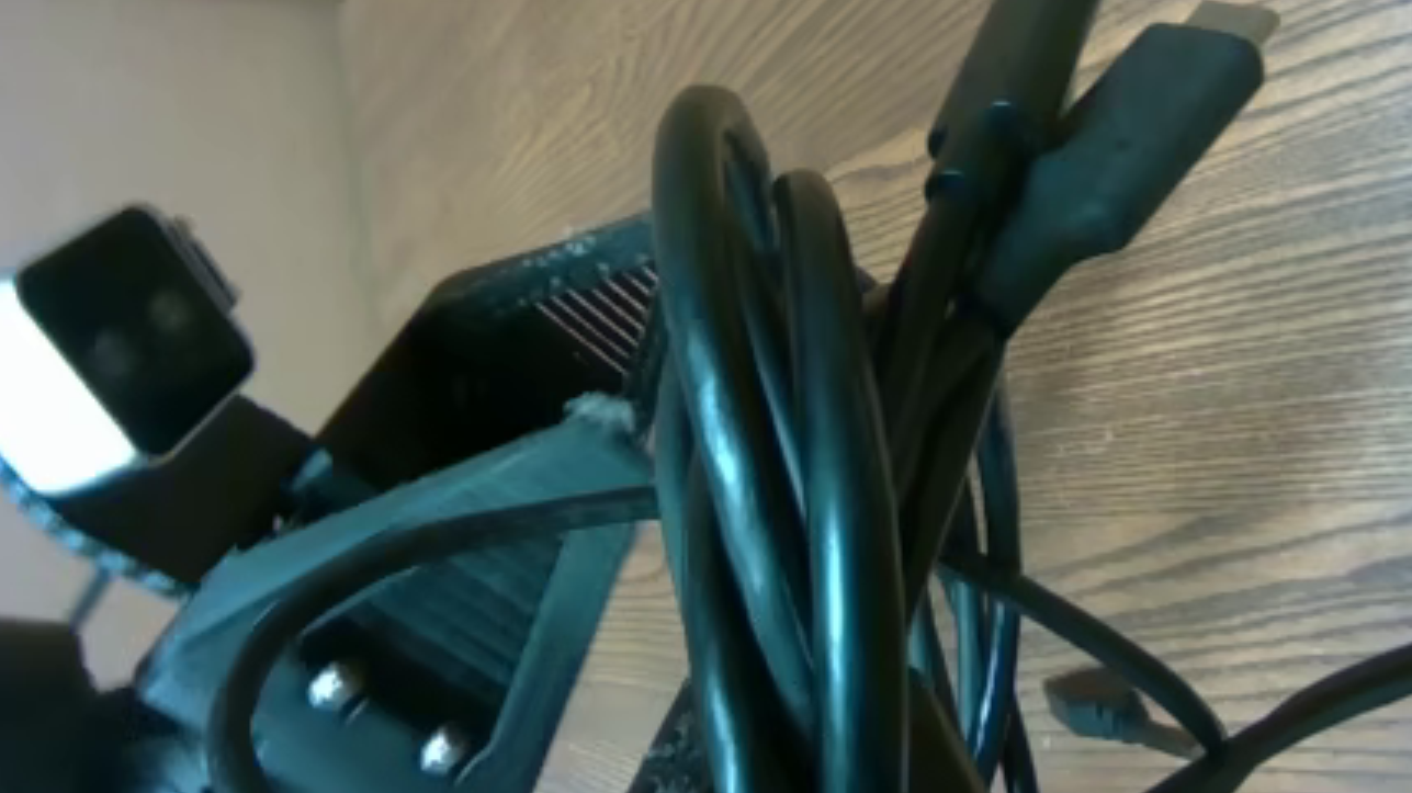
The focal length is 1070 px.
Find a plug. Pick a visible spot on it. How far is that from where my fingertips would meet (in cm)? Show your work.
Where the fingertips would meet: pixel (847, 719), depth: about 9.5 cm
Plug: pixel (1163, 103), depth: about 10.5 cm
Ahead = object depth - fingertip depth = 10.5 - 9.5 = 1.0 cm
Right of the fingertips: about 3.1 cm
Down from the fingertips: about -5.7 cm
Distance = sqrt(ahead^2 + right^2 + down^2) = sqrt(1.0^2 + 3.1^2 + (-5.7)^2) = 6.6 cm
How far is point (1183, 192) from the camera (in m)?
0.342
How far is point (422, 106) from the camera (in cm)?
86.6
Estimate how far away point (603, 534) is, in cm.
17.2
